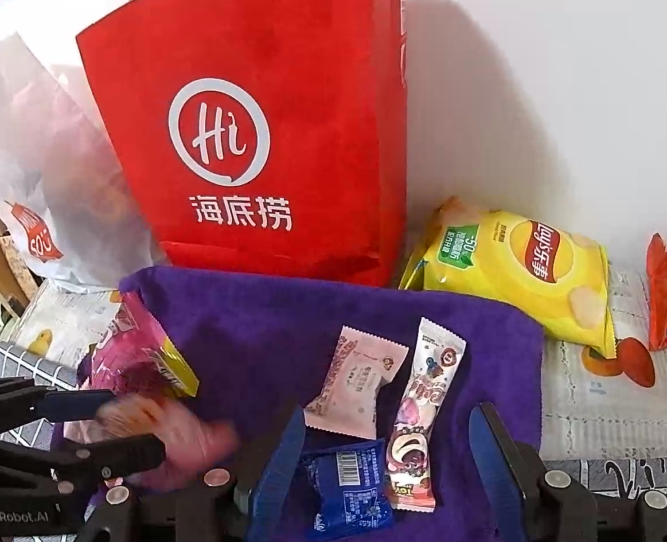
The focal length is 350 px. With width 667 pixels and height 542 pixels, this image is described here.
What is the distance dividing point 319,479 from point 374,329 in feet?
0.38

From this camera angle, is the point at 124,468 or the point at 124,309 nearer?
the point at 124,468

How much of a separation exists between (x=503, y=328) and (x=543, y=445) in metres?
0.09

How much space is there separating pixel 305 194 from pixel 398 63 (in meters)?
0.11

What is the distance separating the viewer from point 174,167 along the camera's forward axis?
0.822 feet

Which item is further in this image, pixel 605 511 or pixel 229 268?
pixel 229 268

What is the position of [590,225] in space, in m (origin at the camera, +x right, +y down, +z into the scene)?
(0.260, -0.057, 0.292)

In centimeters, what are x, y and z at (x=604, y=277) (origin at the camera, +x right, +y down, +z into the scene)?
(23.6, -0.2, 24.3)

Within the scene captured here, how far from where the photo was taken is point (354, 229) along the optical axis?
23.8 centimetres

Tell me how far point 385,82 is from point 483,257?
15.4 centimetres

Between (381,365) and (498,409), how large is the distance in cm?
8.4

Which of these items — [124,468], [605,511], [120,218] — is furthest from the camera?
[120,218]

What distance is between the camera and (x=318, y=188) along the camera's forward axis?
0.738ft

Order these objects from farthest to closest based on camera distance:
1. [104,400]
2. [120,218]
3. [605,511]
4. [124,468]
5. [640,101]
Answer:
[120,218] > [640,101] > [104,400] > [124,468] > [605,511]

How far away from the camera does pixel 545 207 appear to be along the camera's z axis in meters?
0.30

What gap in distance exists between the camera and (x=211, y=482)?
0.07m

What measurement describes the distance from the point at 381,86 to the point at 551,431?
246 millimetres

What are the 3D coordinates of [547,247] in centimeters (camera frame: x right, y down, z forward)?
(18.0, -2.5, 26.1)

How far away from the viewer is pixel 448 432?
7.80 inches

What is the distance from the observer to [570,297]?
23.4 centimetres

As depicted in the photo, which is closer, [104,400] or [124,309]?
[104,400]

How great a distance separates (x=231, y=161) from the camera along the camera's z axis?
23.2 centimetres

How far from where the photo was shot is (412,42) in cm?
24.0
